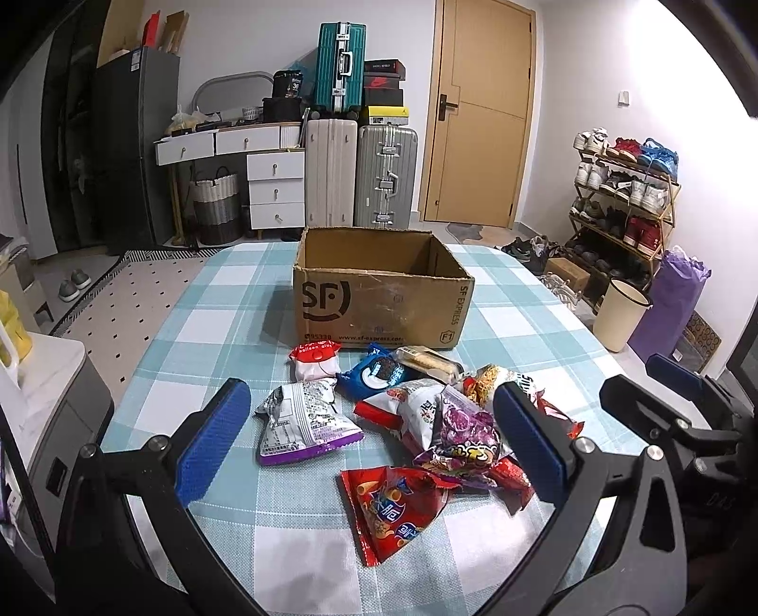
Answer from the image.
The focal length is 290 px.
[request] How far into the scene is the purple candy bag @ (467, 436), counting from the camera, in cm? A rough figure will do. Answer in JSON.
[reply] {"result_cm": 20}
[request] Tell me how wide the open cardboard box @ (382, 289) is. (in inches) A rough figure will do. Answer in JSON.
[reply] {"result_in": 8}
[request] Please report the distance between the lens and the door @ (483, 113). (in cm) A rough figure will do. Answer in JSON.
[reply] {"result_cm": 192}
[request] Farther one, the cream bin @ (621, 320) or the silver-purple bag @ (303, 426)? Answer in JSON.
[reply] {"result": "cream bin"}
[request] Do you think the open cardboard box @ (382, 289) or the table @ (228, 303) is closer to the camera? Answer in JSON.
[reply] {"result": "open cardboard box"}
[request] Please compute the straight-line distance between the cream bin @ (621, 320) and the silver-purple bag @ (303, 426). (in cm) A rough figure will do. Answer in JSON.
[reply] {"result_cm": 142}
